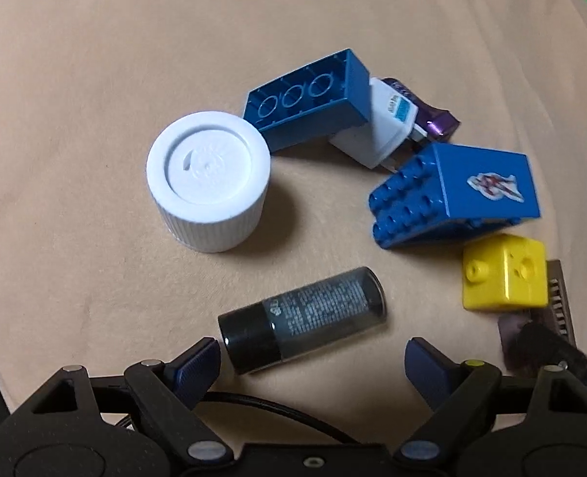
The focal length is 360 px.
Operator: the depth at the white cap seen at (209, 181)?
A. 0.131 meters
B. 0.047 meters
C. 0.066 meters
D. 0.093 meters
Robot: A
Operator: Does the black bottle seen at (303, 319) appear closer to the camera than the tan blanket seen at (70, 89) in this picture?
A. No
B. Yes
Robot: B
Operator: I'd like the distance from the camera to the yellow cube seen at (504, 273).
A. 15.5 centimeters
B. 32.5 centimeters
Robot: A
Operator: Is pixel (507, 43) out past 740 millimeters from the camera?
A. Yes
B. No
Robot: B
